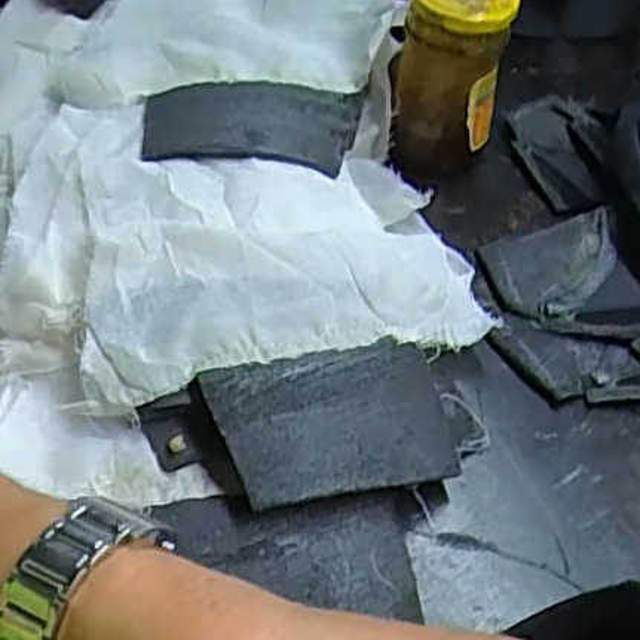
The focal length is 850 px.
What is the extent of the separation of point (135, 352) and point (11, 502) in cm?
14.9

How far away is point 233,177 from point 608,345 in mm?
204

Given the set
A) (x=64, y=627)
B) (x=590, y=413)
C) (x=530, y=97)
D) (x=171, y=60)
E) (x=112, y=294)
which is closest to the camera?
(x=64, y=627)

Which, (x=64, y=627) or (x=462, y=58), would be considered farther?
(x=462, y=58)

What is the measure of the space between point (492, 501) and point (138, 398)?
6.30 inches

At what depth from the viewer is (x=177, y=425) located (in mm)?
346

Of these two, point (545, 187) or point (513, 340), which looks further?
point (545, 187)

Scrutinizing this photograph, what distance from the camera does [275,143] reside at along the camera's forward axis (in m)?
0.434

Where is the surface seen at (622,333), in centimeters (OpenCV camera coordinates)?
(15.2, 0.7, 43.1)

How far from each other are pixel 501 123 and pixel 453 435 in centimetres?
23.3

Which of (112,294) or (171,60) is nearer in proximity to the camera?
(112,294)

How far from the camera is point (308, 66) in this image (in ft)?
1.605

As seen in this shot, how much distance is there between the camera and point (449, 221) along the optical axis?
19.72 inches

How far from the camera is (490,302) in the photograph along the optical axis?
1.510 ft

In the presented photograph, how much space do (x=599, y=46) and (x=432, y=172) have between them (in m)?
0.183

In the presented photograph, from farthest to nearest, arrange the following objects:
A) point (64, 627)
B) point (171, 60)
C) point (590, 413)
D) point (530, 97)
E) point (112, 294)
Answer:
point (530, 97) → point (171, 60) → point (590, 413) → point (112, 294) → point (64, 627)

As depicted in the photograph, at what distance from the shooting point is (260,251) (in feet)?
1.254

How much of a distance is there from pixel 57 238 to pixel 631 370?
0.937ft

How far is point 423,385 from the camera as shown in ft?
1.235

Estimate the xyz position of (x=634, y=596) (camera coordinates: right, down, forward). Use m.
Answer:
(0.080, 0.071, 0.216)

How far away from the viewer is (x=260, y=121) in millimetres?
439

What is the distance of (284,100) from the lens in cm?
45.4

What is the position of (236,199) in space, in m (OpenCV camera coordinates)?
(-0.040, -0.058, 0.411)
